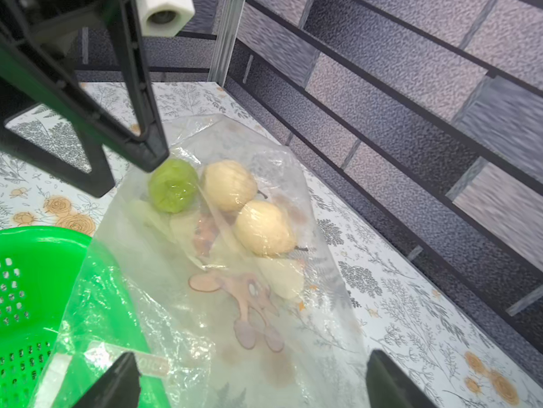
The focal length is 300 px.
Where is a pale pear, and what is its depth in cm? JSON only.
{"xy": [229, 185], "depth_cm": 43.7}
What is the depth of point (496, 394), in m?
0.407
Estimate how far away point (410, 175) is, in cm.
56.7
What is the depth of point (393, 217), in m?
0.605
